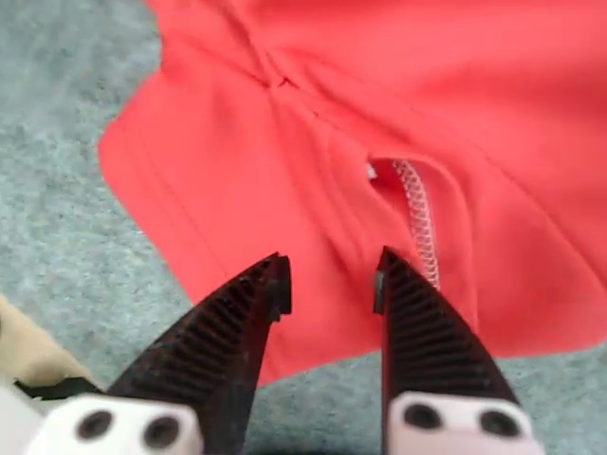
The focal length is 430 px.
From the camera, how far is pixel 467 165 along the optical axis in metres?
0.129

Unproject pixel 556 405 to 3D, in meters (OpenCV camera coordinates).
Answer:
(0.112, 0.080, 0.186)

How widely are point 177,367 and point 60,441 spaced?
0.024 meters

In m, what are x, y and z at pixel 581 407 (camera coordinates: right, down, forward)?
(0.123, 0.081, 0.187)

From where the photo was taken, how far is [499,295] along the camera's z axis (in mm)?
151

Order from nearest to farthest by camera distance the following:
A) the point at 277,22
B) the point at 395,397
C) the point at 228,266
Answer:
the point at 395,397 → the point at 277,22 → the point at 228,266

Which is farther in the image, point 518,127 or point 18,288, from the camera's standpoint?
point 18,288

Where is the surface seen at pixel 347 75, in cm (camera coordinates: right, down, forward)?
(1.4, -4.1, 12.0)

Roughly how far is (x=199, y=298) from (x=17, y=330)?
0.076 meters

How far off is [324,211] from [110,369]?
111 millimetres

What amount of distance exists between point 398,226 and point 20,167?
4.76 inches

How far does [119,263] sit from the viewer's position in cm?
15.3

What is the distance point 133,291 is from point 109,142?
5.7 cm

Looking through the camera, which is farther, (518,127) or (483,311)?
(483,311)

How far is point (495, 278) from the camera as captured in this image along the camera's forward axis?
0.487ft

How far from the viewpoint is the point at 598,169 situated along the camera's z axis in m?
0.131

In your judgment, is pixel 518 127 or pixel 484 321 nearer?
pixel 518 127

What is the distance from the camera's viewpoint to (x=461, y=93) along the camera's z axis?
124 millimetres

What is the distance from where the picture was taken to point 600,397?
0.184 meters

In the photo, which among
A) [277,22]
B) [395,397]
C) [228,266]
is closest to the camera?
[395,397]

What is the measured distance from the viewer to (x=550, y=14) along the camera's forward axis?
0.377ft

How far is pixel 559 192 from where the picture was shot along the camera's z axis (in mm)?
134

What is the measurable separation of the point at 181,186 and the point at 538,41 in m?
0.111
